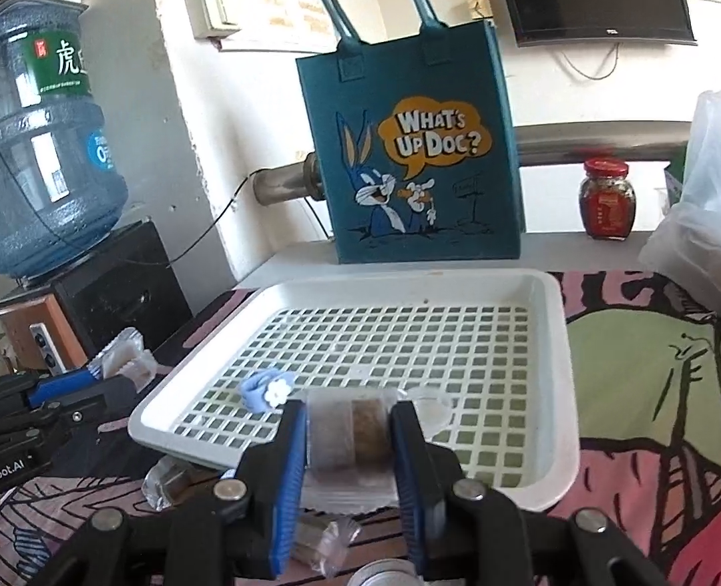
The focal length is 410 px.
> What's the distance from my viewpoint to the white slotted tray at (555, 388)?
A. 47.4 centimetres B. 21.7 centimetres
B.
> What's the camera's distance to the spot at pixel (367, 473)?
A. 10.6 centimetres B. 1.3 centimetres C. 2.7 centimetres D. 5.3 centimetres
A.
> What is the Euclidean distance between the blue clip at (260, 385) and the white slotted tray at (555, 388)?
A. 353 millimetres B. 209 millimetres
B.
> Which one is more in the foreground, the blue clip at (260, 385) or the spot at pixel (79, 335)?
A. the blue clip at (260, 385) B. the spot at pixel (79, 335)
A.
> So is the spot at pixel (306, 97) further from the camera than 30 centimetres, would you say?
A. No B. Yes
B.
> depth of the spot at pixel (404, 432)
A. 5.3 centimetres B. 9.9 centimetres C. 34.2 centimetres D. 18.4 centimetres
B.
